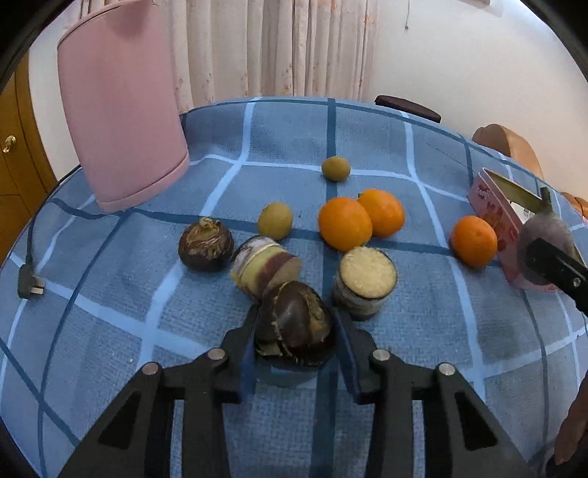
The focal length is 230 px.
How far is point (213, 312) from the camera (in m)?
0.12
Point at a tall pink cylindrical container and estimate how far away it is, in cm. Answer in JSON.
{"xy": [139, 153], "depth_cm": 16.6}
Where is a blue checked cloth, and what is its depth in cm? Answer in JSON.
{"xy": [121, 304], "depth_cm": 11.7}
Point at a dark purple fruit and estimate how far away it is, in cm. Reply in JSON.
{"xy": [294, 329], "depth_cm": 9.2}
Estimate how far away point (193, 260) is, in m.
0.13
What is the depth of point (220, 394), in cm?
6.2
